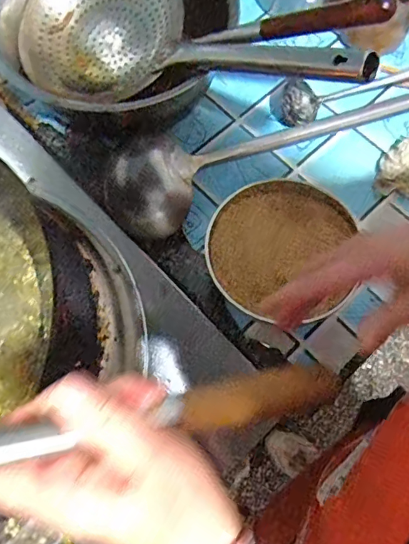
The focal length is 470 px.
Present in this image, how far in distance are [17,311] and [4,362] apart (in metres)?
0.042

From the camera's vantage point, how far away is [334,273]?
0.996 ft

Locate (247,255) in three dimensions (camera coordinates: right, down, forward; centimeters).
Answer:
(4.1, -1.5, 44.6)

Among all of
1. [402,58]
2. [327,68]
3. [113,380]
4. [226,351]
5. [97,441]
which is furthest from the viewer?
[402,58]

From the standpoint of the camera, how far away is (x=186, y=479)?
0.222 meters

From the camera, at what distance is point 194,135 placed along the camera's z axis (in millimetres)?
585

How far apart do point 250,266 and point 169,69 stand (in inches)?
9.49

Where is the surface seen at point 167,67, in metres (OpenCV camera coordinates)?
(-0.040, -0.223, 0.513)

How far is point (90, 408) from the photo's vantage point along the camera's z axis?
21.2cm

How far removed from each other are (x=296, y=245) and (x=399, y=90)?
1.005 ft

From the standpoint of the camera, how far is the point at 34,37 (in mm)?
568

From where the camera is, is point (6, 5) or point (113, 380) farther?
point (6, 5)

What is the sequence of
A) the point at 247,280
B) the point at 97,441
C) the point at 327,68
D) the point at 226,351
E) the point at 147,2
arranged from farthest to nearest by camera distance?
the point at 147,2 > the point at 226,351 > the point at 247,280 > the point at 327,68 > the point at 97,441

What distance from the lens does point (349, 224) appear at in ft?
1.536

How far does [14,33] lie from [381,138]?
1.474 ft

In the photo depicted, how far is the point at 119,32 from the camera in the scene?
0.581m

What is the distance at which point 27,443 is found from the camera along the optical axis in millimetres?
204

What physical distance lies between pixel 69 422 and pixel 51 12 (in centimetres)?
54.9

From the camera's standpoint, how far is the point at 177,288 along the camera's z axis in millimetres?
516

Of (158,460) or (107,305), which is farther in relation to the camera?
(107,305)

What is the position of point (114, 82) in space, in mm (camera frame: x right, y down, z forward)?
(-107, -224, 560)

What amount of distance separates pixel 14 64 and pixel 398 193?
1.522 feet

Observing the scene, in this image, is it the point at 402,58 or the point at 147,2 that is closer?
the point at 147,2
